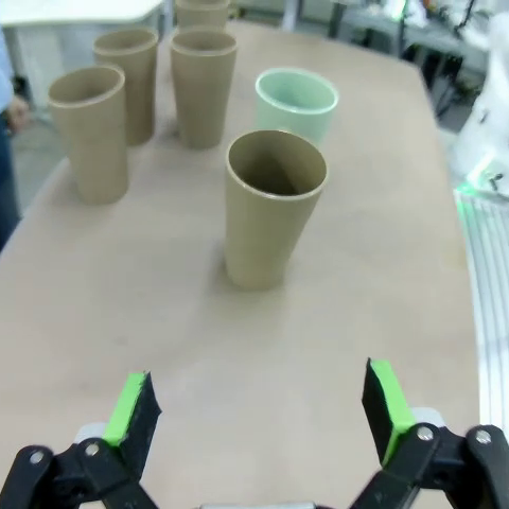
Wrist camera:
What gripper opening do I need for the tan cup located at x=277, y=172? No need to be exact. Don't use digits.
seven centimetres

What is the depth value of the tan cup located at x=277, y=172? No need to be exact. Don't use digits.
thirty-seven centimetres

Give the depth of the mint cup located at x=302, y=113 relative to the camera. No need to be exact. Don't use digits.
thirty-five centimetres

